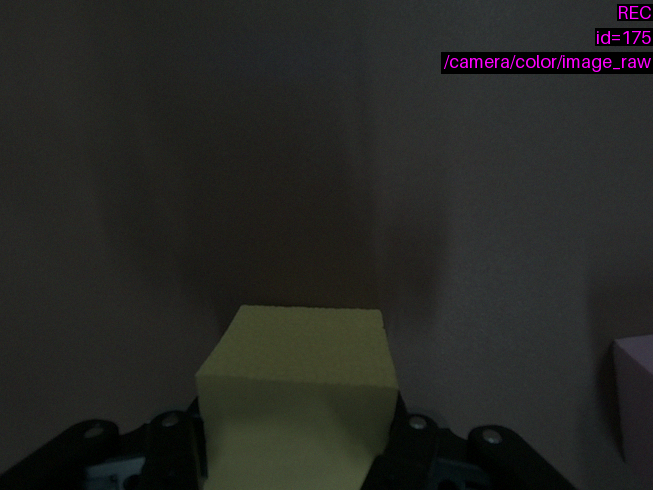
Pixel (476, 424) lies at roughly 17.2 cm from the camera.
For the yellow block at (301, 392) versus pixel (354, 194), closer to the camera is the yellow block at (301, 392).
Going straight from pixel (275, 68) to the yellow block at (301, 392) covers 11.6 cm.
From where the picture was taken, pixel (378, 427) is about 11.4 cm away.
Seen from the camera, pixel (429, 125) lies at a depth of 14.6 cm.
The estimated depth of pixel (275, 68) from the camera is 14.9 cm.
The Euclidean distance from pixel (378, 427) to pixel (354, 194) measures 8.5 cm.
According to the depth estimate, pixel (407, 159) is 15.0 cm from the camera.
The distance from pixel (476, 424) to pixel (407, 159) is 11.8 cm.
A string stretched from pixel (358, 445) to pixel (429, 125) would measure 11.2 cm.
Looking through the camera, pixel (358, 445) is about 11.6 cm away.
